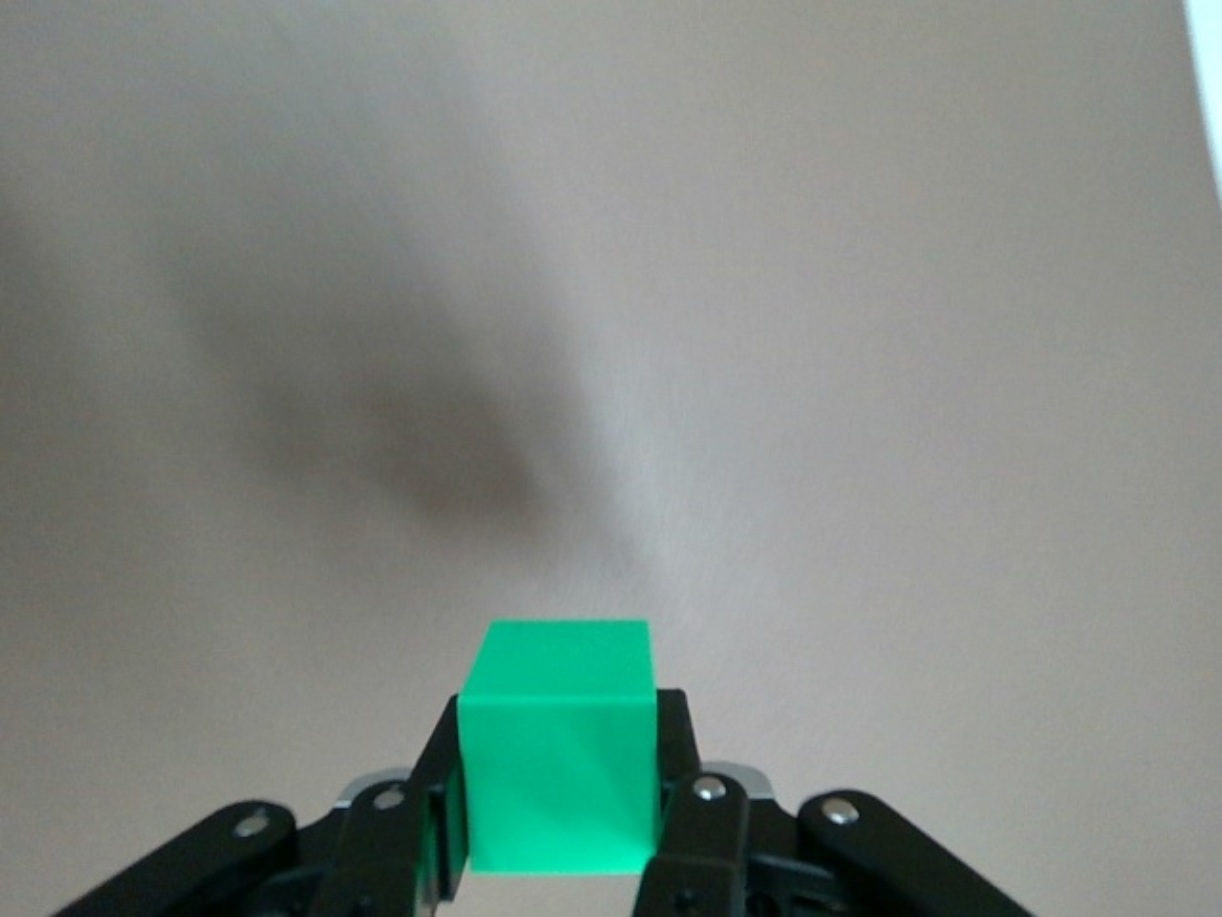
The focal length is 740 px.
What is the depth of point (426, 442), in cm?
25.7
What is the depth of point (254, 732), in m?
0.260
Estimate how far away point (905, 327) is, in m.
0.273
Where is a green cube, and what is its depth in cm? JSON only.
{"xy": [558, 702], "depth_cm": 12.6}
